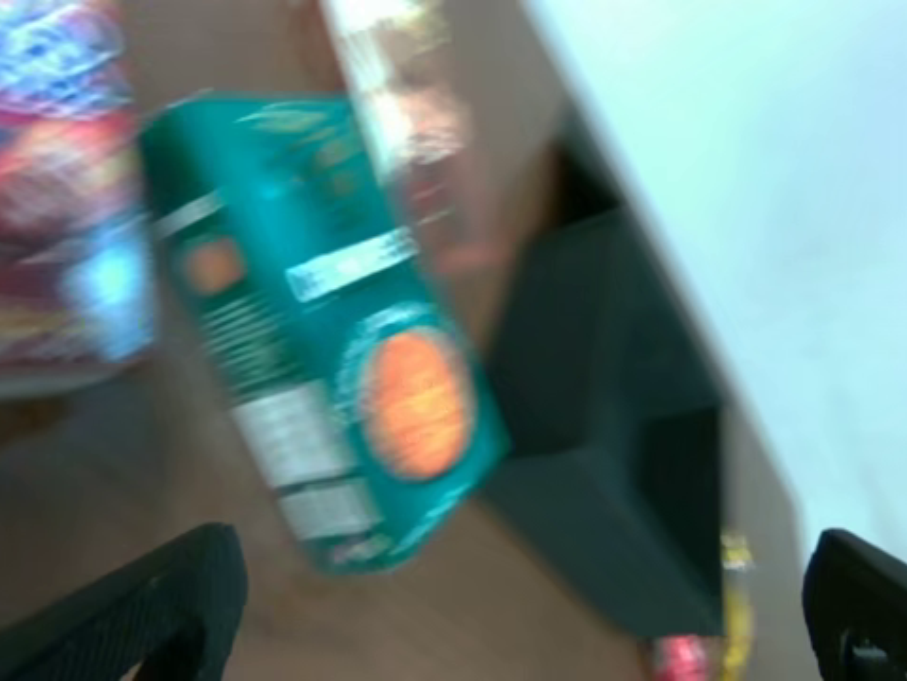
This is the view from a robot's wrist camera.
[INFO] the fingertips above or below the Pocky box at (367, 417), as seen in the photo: Below.
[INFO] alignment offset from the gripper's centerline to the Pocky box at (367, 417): Left: 5.2 cm / down: 4.5 cm.
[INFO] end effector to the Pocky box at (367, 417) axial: 10.9 cm.
